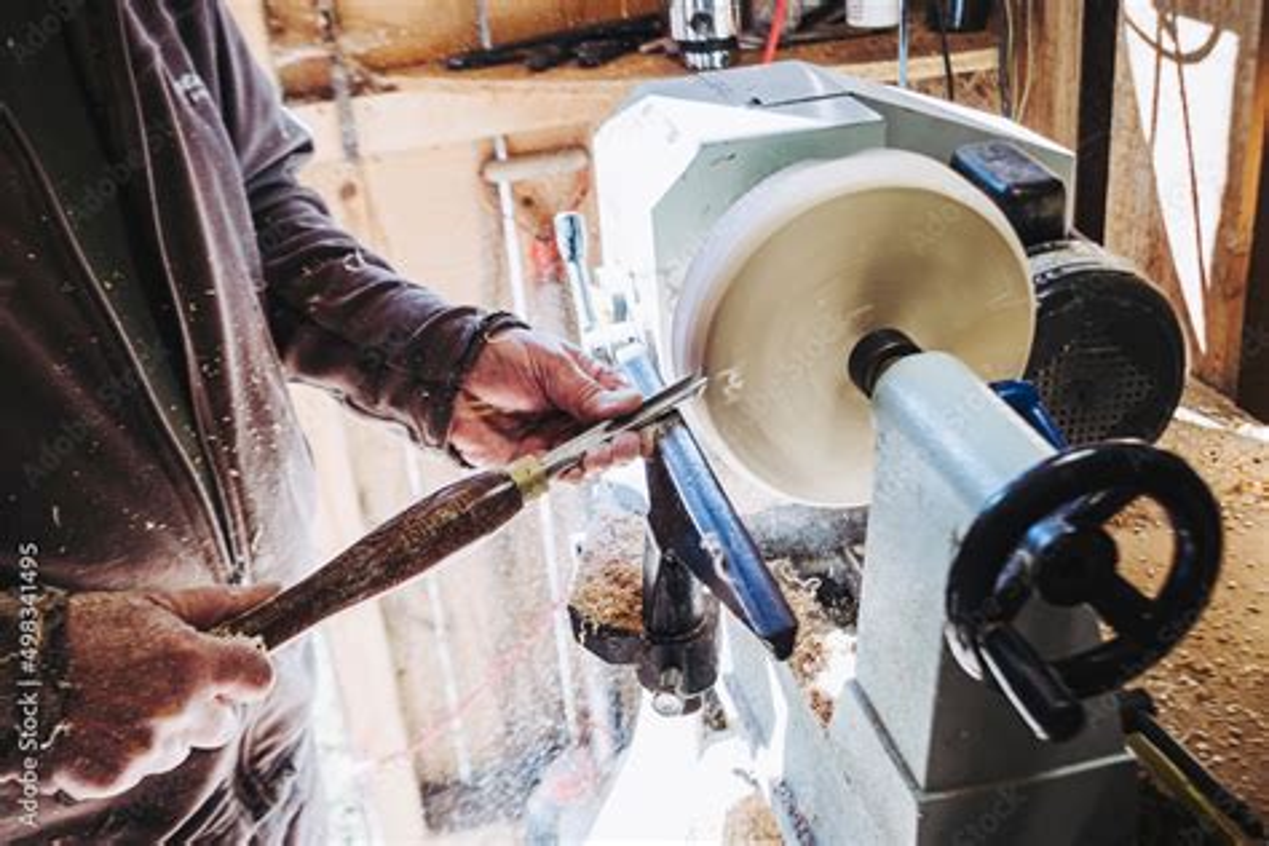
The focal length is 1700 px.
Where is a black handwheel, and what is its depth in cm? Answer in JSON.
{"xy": [1077, 574], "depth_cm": 87.4}
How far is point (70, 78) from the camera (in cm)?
125.7
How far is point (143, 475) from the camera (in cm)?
129.2
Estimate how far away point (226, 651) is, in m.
1.078
